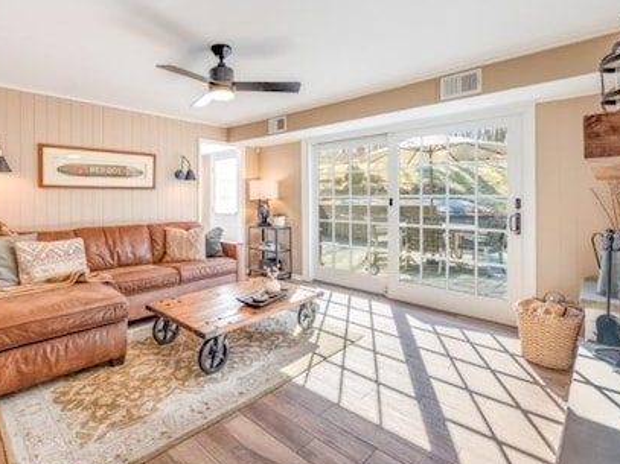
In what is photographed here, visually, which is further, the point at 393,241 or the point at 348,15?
the point at 393,241

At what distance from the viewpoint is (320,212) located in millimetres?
5131

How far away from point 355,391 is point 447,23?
2.35 metres

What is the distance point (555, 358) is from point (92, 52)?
391 cm

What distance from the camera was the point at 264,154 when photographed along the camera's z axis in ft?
18.1

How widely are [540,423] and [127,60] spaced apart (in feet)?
11.4

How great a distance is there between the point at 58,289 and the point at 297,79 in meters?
2.63

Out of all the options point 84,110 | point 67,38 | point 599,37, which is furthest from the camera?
point 84,110

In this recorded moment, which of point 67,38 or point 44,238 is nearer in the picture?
point 67,38

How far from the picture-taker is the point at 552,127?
11.1 ft

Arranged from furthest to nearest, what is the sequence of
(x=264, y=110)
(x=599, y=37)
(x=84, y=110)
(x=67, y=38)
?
1. (x=264, y=110)
2. (x=84, y=110)
3. (x=599, y=37)
4. (x=67, y=38)

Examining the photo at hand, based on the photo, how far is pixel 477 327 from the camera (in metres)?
3.63

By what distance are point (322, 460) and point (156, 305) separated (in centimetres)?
163

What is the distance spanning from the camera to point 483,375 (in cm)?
272

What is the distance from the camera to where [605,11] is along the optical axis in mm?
2351

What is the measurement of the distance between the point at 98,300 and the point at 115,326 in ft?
0.71

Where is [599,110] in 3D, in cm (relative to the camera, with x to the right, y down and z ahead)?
(219, -98, 317)

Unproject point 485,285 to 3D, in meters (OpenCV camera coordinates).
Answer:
(1.60, 0.47, 3.87)

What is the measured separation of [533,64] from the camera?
285 centimetres

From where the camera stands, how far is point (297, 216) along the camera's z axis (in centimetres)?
522

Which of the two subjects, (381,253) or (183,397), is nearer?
(183,397)

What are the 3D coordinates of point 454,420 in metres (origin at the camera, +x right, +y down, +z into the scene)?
(0.73, 0.98, 2.20)

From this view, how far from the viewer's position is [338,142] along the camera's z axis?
4.73 m
